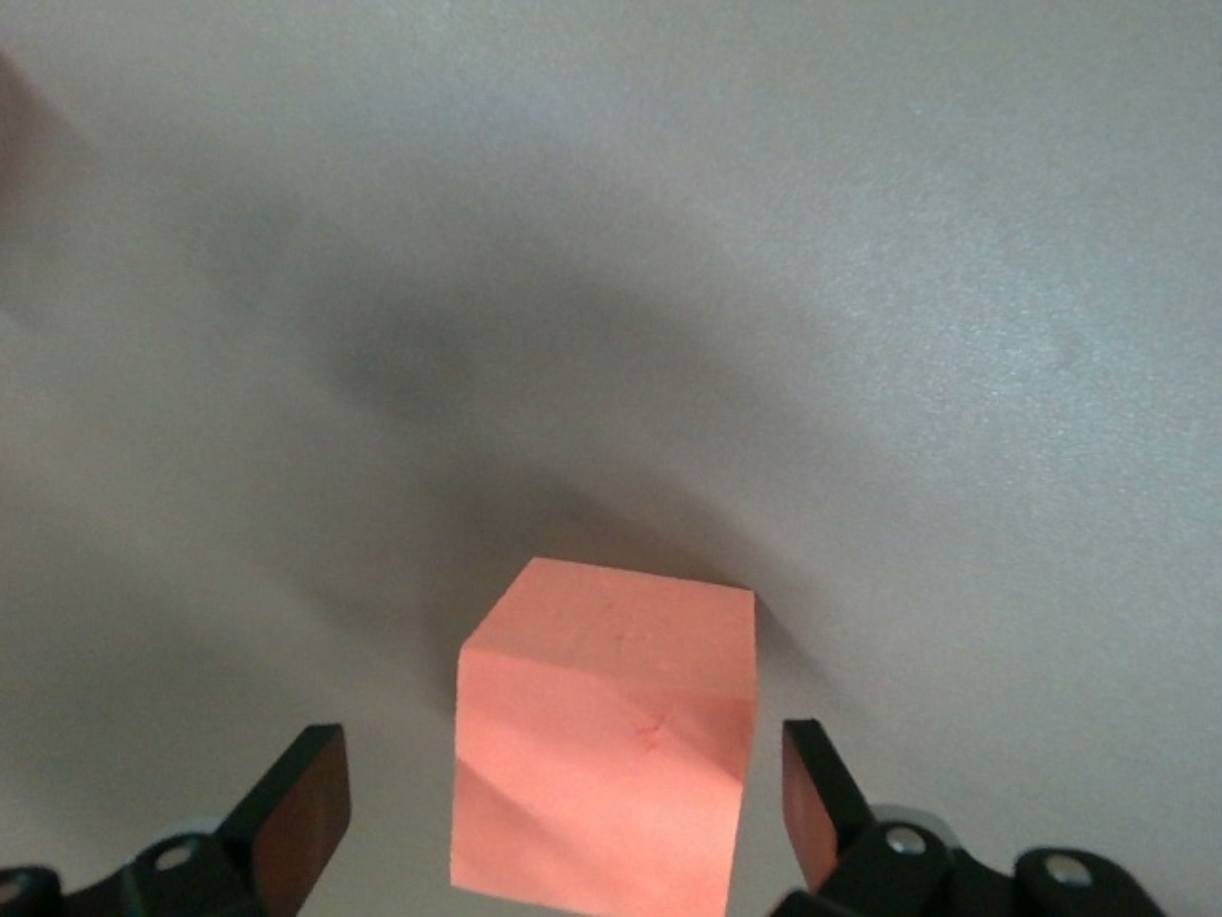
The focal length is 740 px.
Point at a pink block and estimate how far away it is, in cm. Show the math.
Location: (608, 679)
Opposite edges: (456, 720), (747, 763)
Apparent size = sqrt((747 - 456)^2 + (763 - 720)^2) = 294 px
Actual size: about 6.1 cm
Distance from the camera = focal length * actual size / apparent size = 740 * 6.1 / 294 = 15.4 cm
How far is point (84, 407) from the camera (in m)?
0.224
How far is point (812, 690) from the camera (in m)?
0.200
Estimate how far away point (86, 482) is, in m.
0.229
